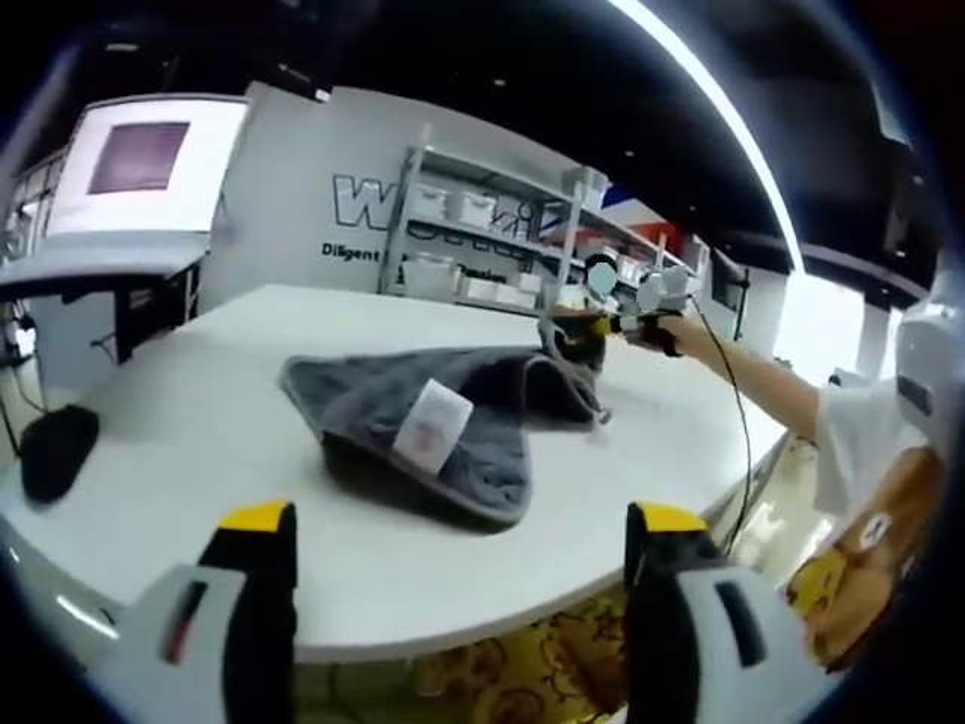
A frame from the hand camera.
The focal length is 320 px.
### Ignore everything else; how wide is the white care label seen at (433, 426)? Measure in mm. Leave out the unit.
30

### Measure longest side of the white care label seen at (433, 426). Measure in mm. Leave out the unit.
46

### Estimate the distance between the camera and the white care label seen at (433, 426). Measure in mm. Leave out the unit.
174

